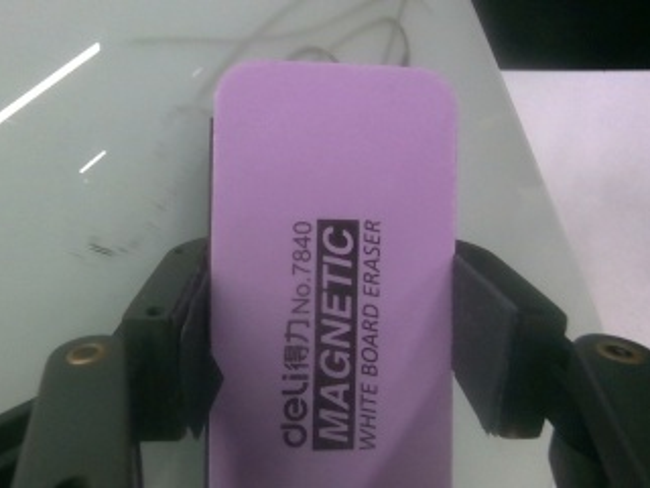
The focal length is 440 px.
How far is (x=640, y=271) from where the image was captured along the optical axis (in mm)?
307

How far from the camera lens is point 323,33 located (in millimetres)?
133

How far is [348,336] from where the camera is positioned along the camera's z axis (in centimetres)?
8.0

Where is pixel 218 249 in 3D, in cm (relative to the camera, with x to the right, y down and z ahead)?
(-1.9, 0.1, 7.8)

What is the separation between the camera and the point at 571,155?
39.7 centimetres

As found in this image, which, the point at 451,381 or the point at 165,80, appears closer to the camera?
the point at 451,381

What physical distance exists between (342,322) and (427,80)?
0.05 meters

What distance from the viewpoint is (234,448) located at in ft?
0.25

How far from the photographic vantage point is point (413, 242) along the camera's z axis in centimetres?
8.4

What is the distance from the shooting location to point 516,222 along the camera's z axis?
0.21 metres

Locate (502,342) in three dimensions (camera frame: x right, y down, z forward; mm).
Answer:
(27, 15, 72)

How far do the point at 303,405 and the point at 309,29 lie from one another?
10.6 centimetres

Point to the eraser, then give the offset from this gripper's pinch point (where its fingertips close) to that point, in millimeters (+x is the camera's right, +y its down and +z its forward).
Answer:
(330, 275), offset (2, -2, -33)

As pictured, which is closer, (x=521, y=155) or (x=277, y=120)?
(x=277, y=120)

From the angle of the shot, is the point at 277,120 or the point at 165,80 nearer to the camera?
the point at 277,120

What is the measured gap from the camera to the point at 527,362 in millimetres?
71

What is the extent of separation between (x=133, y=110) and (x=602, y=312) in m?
0.30

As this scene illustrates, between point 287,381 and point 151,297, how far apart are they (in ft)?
0.09
